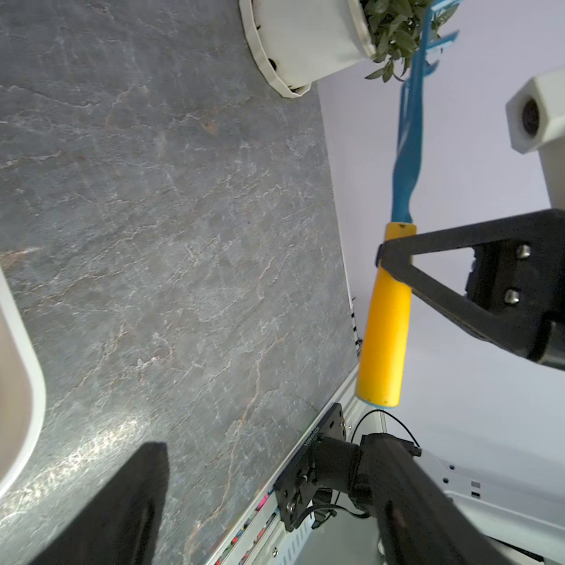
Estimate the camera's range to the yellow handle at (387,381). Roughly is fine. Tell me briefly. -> Roughly 16 cm from the viewpoint.
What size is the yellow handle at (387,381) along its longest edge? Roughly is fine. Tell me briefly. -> 6 cm, roughly.
